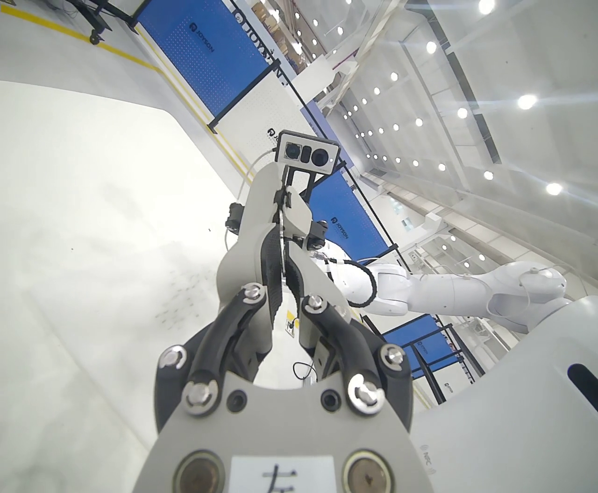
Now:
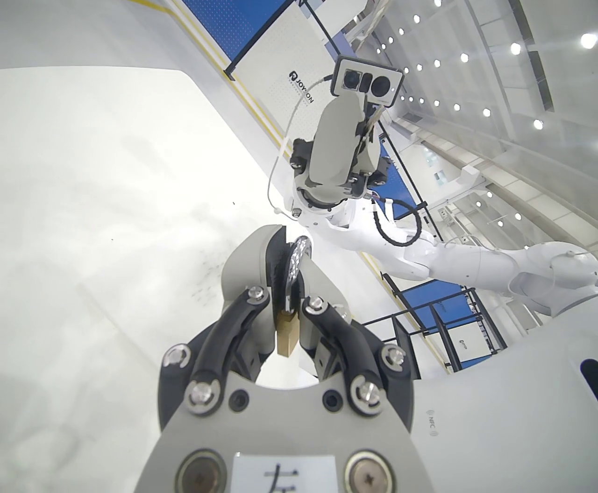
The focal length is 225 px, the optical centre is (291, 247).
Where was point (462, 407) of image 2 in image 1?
[456, 438]
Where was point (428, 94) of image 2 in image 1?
[390, 152]
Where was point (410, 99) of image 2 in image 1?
[375, 156]
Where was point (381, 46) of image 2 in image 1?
[347, 113]
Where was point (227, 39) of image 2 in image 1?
[211, 99]
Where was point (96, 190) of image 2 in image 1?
[62, 199]
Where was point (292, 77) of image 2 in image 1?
[270, 133]
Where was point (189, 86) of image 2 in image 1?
[172, 124]
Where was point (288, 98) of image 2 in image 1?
[266, 151]
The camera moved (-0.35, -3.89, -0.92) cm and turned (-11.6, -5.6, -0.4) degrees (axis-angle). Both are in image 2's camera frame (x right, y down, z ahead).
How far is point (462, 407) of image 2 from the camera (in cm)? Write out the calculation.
Match in image 1: (456, 438)
Lens distortion: too large to triangulate
Estimated depth ≈ 33.5 cm
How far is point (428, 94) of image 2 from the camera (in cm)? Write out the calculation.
Match in image 1: (390, 152)
Lens distortion: too large to triangulate
Estimated depth ≈ 547.0 cm
